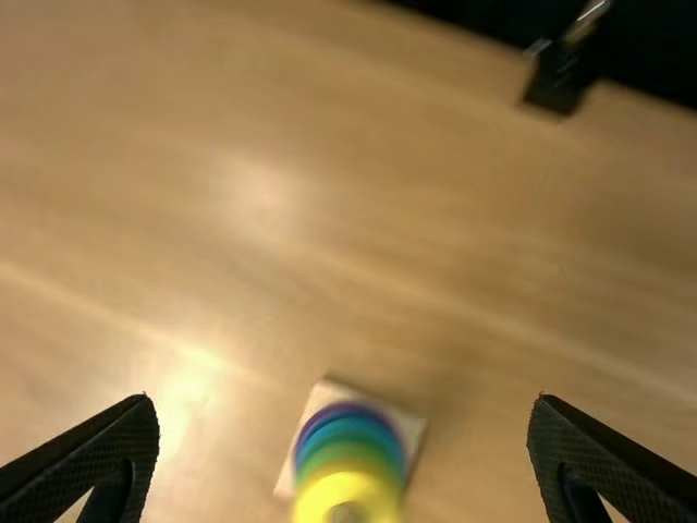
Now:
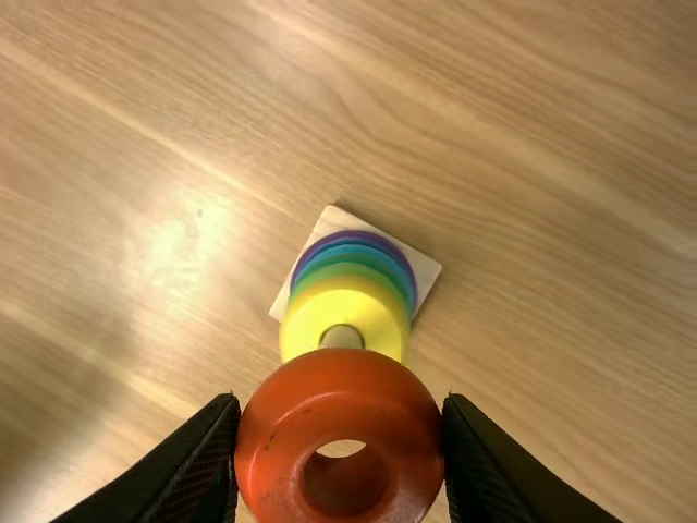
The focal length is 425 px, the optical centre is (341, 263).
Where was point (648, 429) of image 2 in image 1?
out of view
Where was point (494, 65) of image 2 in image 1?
[434, 249]
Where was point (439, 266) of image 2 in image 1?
[423, 420]
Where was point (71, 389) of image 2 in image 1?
out of view
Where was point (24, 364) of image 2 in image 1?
out of view
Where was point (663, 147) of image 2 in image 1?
[581, 293]
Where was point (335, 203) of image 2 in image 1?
[324, 376]
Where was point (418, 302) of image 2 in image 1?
[410, 459]
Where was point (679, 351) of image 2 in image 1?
hidden
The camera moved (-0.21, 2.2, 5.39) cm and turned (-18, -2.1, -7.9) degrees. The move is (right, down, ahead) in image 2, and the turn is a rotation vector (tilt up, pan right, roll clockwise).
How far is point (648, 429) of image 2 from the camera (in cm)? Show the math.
Match in image 1: out of view, so can't triangulate
Depth by eye ≈ 29.4 cm
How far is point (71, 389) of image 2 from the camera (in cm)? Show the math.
Match in image 1: out of view, so can't triangulate
Depth by eye ≈ 31.2 cm
